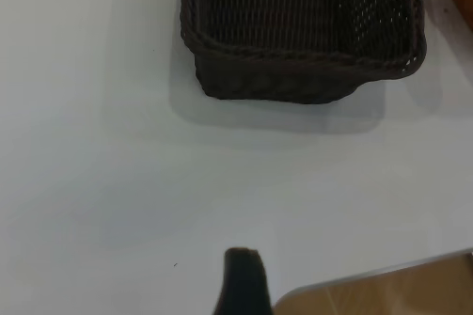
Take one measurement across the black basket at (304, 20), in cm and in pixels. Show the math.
Real size: about 19.3 cm
Edges: (180, 15), (423, 15)
Size in pixels = 423 - 180 = 243 px
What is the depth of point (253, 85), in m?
0.515
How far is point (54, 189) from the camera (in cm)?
51.1
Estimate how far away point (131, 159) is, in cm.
52.5
